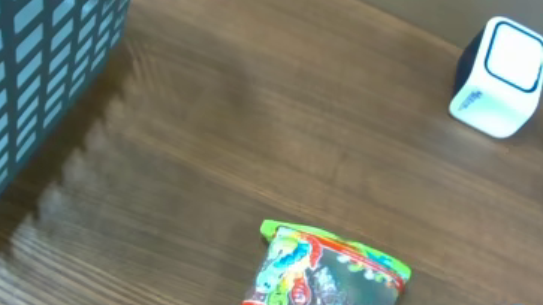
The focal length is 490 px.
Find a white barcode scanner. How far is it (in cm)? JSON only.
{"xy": [500, 71], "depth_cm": 57.5}
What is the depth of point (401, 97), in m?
0.602
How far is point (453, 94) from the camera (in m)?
0.614
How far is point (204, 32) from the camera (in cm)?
56.5
